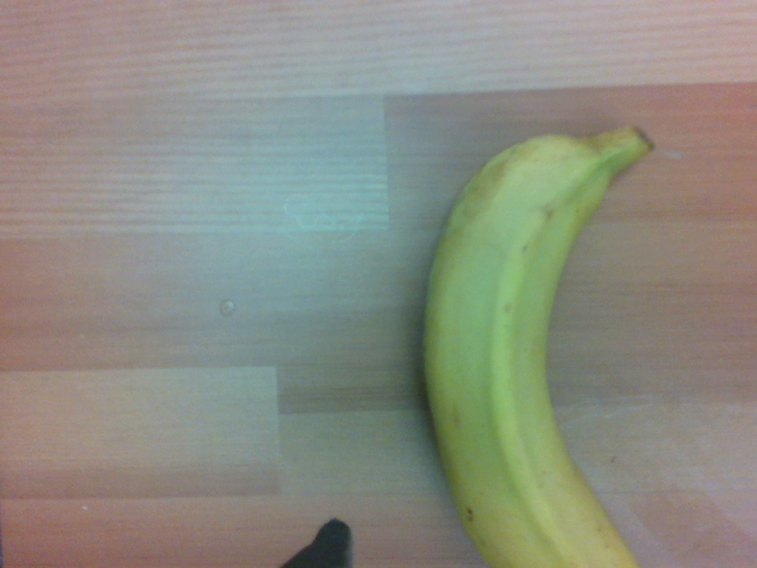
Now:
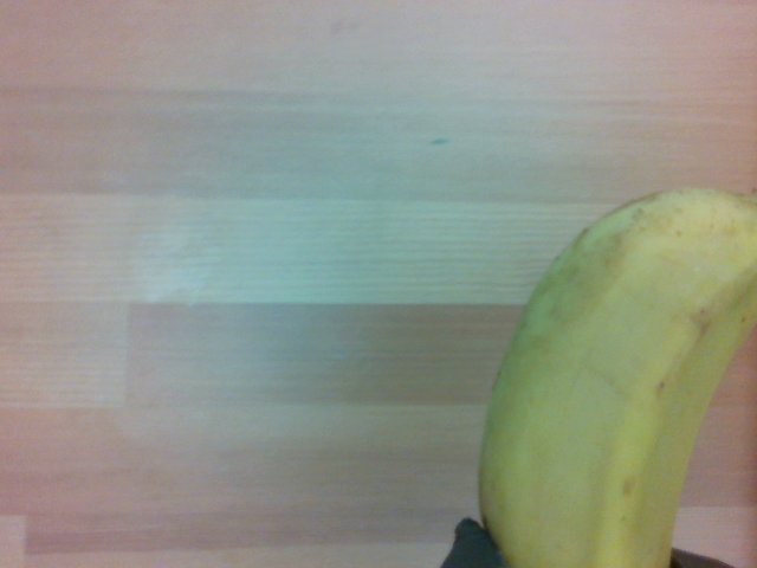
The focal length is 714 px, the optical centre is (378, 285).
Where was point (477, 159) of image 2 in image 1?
out of view
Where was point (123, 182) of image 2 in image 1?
out of view
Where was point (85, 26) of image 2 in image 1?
out of view
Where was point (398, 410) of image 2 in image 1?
out of view
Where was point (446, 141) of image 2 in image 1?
out of view
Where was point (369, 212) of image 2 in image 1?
out of view
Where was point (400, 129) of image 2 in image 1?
out of view
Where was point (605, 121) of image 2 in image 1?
out of view
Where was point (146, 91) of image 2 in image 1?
out of view
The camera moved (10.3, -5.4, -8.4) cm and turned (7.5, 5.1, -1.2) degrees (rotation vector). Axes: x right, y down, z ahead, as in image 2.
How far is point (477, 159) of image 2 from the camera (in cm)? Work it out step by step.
In image 1: out of view, so can't triangulate
Estimated depth ≈ 32.9 cm
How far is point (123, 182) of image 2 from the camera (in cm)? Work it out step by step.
In image 1: out of view, so can't triangulate
Estimated depth ≈ 31.9 cm
